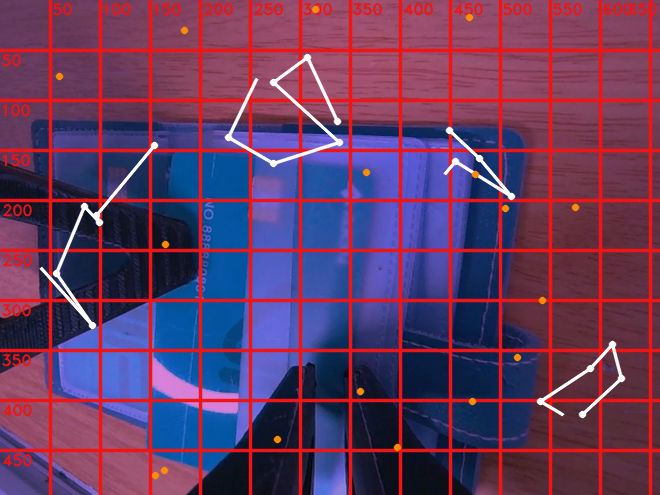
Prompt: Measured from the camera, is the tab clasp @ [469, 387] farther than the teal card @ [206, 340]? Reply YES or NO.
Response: NO

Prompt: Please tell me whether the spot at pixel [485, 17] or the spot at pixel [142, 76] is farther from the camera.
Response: The spot at pixel [142, 76]

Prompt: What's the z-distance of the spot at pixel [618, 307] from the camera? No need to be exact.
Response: About 8 cm

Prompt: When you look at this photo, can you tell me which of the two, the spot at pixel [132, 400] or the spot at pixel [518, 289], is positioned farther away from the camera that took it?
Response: The spot at pixel [132, 400]

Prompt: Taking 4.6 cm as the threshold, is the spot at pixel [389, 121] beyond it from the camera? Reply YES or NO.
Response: YES

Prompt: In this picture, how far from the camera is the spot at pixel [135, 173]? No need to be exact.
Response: About 12 cm

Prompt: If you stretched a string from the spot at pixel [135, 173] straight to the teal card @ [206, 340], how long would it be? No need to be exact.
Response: About 6 cm

